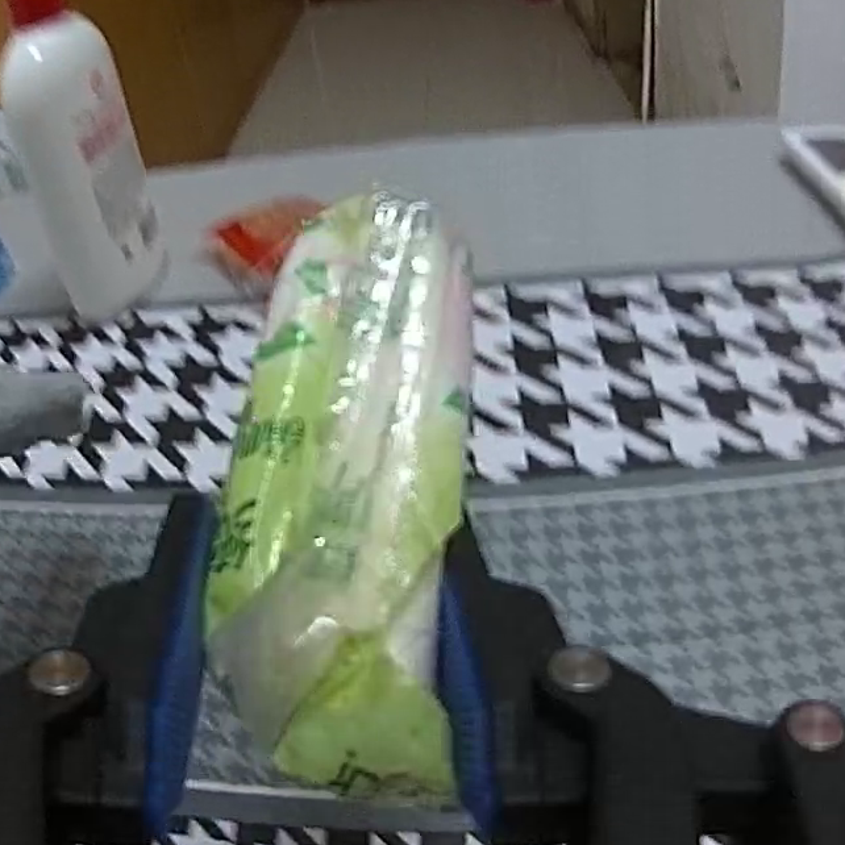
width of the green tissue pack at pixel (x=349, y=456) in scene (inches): 1.3
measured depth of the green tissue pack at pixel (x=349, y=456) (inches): 4.0
